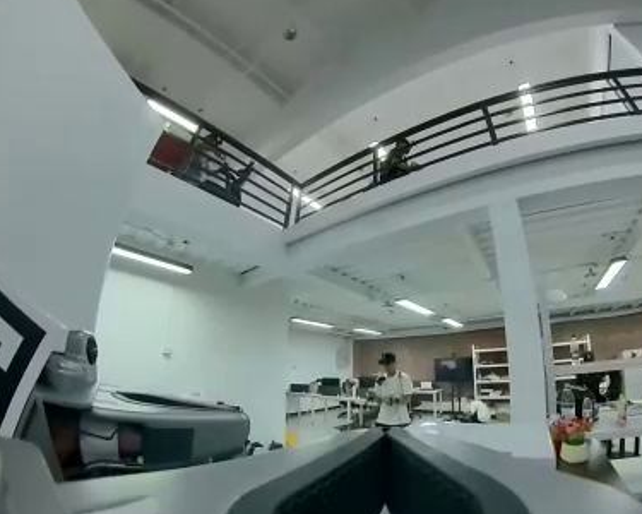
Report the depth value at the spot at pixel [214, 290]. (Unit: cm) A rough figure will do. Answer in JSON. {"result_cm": 354}
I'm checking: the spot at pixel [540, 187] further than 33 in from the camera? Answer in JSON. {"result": true}
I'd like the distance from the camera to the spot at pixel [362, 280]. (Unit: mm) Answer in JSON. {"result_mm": 3825}
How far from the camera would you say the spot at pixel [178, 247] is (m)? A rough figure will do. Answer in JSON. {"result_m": 3.07}
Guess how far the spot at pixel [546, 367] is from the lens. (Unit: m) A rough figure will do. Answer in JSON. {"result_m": 1.00}
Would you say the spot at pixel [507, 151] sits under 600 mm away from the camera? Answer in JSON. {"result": false}
